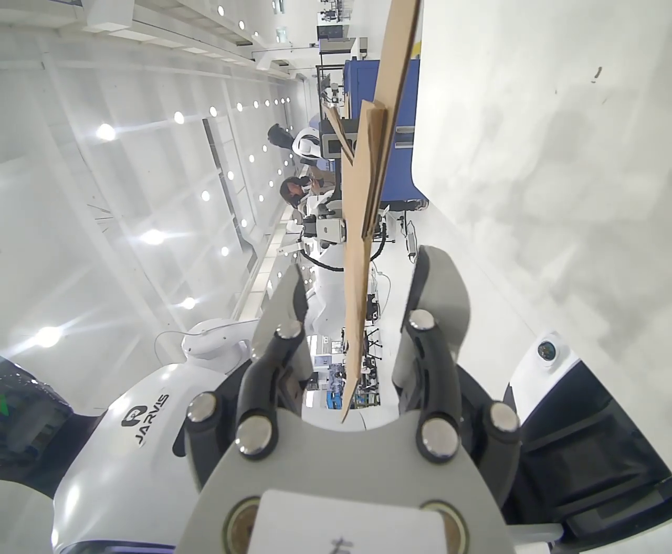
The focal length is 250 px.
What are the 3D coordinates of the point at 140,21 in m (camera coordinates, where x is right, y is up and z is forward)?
(-3.019, 3.627, 3.206)

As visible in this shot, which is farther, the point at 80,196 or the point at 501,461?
the point at 80,196

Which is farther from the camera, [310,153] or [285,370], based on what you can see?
[310,153]

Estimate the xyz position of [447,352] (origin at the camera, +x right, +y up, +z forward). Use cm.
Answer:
(3.2, -2.6, 7.8)

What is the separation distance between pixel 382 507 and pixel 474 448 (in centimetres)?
3.4

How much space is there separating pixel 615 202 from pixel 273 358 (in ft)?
0.820

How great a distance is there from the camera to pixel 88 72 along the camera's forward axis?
288.6 cm

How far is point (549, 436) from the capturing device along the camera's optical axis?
1.994 feet

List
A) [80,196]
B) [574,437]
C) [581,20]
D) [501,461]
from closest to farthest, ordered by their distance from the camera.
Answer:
[501,461]
[581,20]
[574,437]
[80,196]

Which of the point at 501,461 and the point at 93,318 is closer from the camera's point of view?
the point at 501,461

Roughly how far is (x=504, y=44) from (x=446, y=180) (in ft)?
0.660

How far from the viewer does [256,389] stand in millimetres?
71

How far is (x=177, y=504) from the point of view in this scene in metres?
0.272

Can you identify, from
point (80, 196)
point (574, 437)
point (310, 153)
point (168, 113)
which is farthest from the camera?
point (168, 113)

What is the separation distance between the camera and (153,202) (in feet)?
12.632

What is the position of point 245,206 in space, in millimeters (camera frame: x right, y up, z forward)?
(-2390, 1505, 6075)

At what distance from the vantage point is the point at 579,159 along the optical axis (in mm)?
200

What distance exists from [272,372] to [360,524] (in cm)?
4.4

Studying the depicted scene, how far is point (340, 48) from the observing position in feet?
13.061

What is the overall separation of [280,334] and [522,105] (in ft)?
1.096

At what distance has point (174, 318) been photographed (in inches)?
159.74

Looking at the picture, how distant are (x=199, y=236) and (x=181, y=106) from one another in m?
2.438

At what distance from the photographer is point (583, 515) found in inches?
18.35
